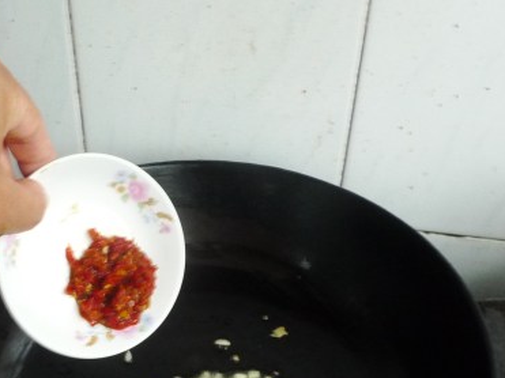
Nearer to camera: the spot at pixel (222,259), or the spot at pixel (147,27)?
Answer:
the spot at pixel (147,27)
Find the real distance, not the image one, between the spot at pixel (222,259) and the white ceramic bowl at (68,226).
Answer:
9.8 centimeters
If I drew a straight line from the spot at pixel (315,297) to the spot at pixel (41,365), how long would it be?
Answer:
14.7 centimeters
For this image, determine the depth of the spot at pixel (41,365).
Answer:
49.2 centimeters
Is it more than 30 centimeters from the camera to the spot at pixel (315,297)? Answer yes or no.
Answer:
yes
